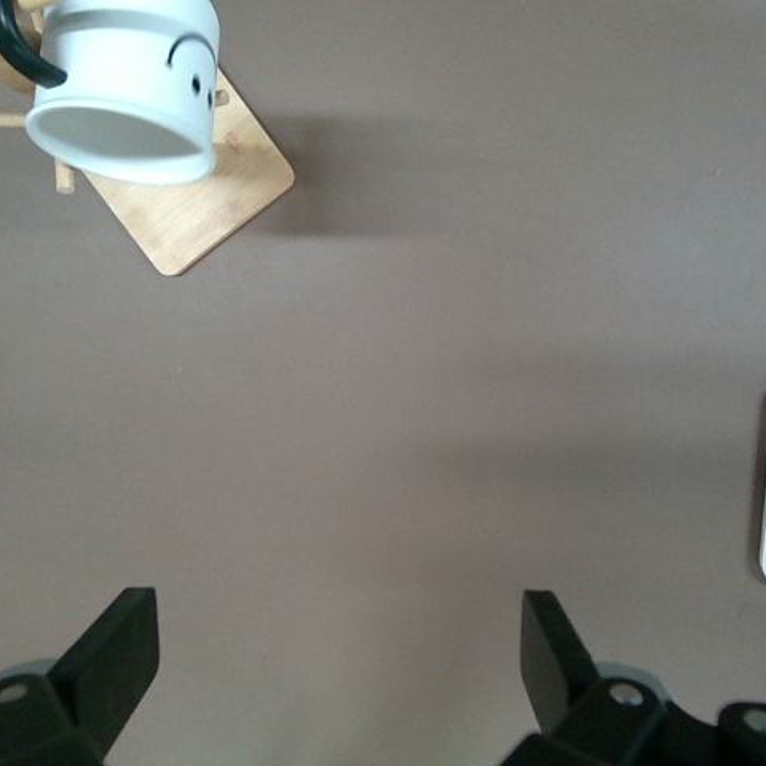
- In the robot's wrist image, does the tool tip move up or down to aim at the cup seen at x=126, y=96?
- Up
- Tell me whether the jaws would still fall short of the cup seen at x=126, y=96 once pushed 10 inches along their axis.
- No
- What's the lateral misalignment of the cup seen at x=126, y=96 relative to the jaws, in inches?
- Left: 4.3 inches
